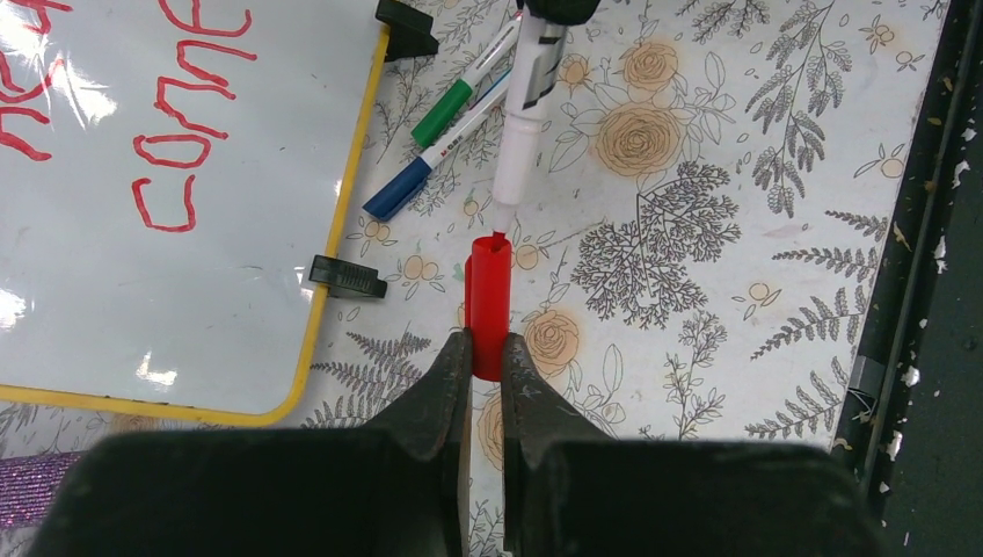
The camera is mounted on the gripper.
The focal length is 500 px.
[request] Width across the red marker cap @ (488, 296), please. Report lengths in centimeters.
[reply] Roughly 1 centimeter
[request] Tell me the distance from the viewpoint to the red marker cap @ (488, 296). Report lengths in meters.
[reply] Roughly 0.13 meters
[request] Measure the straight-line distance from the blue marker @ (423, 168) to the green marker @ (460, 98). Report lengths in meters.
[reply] Roughly 0.04 meters
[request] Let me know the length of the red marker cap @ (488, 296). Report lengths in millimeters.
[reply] Roughly 38 millimeters
